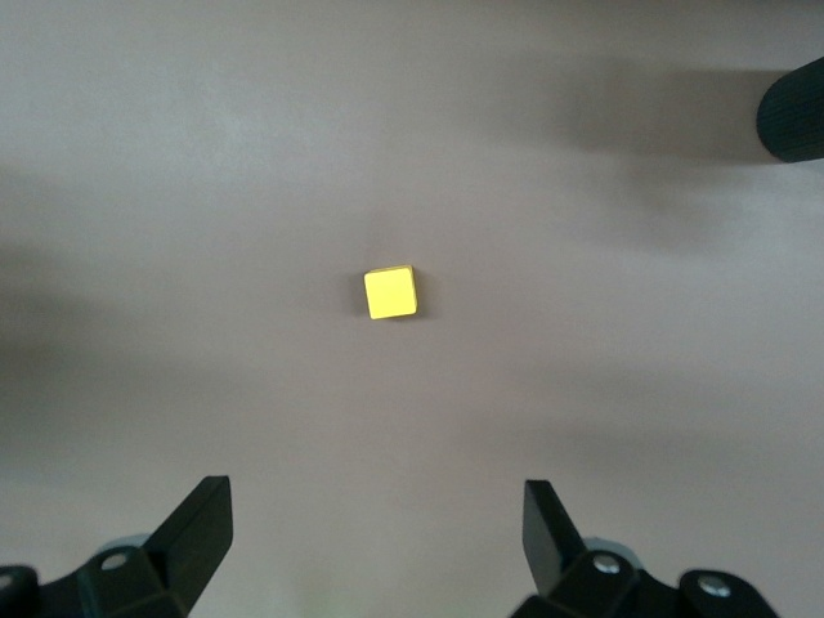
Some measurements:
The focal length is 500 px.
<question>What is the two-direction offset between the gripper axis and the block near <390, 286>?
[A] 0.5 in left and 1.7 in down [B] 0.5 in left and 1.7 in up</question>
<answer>B</answer>
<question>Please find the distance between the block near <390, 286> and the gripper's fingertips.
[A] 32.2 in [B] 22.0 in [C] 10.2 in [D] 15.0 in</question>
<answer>D</answer>
